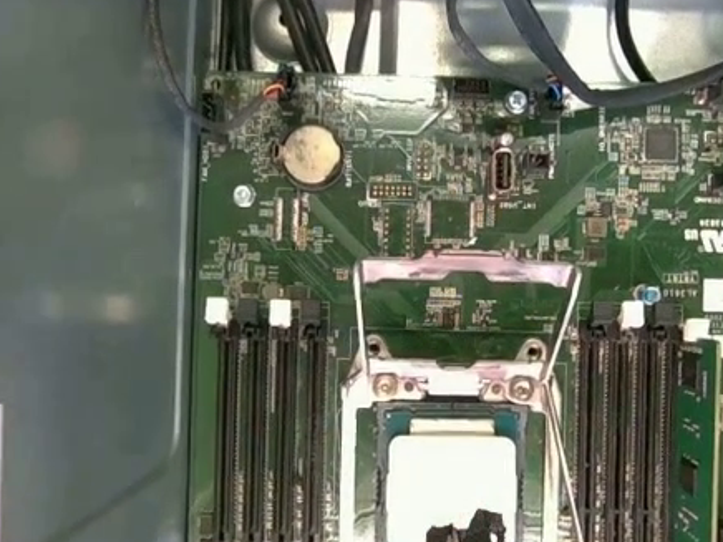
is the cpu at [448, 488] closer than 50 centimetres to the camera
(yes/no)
Yes.
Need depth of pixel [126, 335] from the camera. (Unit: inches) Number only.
7.5
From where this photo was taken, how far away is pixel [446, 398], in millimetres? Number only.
224
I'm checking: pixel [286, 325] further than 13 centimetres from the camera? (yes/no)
Yes.
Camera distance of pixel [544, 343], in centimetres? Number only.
22.6
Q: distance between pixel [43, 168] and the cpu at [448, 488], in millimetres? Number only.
153
